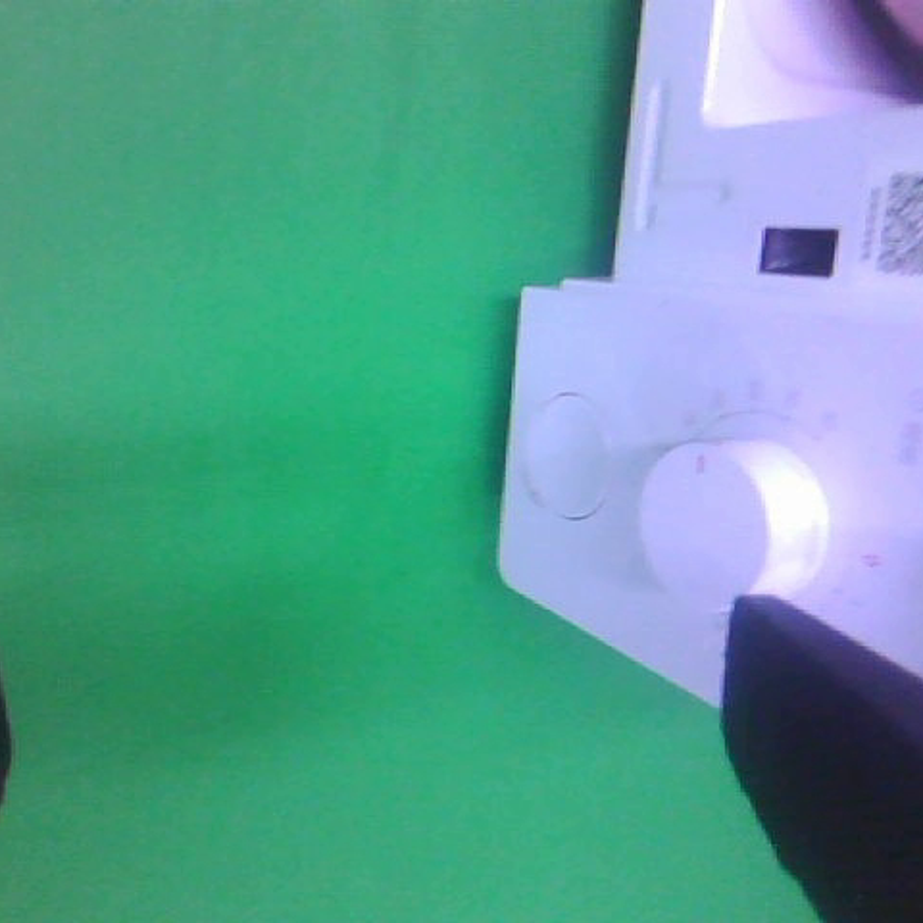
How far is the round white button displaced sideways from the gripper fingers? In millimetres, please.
Probably 61 mm right.
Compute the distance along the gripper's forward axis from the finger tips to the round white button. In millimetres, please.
That'd be 131 mm.
